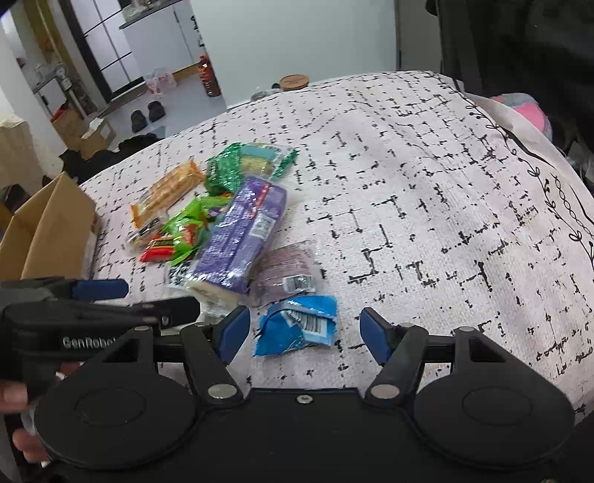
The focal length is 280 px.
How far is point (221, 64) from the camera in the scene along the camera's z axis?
106.8 centimetres

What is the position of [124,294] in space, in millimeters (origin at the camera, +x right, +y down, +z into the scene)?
(-165, 46, 212)

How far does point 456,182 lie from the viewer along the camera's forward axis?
0.204 m

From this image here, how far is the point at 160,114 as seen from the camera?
1.504 metres

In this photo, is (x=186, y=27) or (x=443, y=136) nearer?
(x=443, y=136)

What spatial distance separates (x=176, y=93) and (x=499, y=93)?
215.6 centimetres

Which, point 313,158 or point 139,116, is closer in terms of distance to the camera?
point 313,158

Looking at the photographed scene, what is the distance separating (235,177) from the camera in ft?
0.839

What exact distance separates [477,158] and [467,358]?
24.5 cm

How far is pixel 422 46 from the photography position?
35.62 inches

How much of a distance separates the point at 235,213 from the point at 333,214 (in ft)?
0.279

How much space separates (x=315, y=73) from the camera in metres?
1.190

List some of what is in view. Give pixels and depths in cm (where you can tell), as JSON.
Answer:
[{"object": "bed", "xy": [427, 178], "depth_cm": 21.4}, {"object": "cardboard box", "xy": [48, 237]}, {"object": "blue packet", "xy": [297, 327], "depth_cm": 17.0}]

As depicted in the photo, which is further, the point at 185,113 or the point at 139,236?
the point at 185,113

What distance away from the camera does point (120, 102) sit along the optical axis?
2093 millimetres

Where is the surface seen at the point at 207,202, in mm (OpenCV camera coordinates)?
(-89, -38, 242)

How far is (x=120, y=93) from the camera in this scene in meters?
2.206

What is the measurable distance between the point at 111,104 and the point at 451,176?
3251 millimetres
